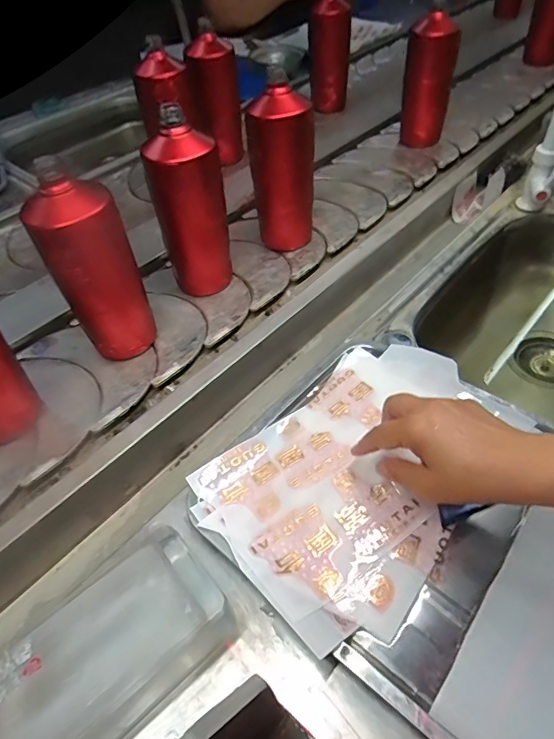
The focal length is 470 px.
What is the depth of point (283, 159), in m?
0.585
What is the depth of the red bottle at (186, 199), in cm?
56.8
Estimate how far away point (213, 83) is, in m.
0.778
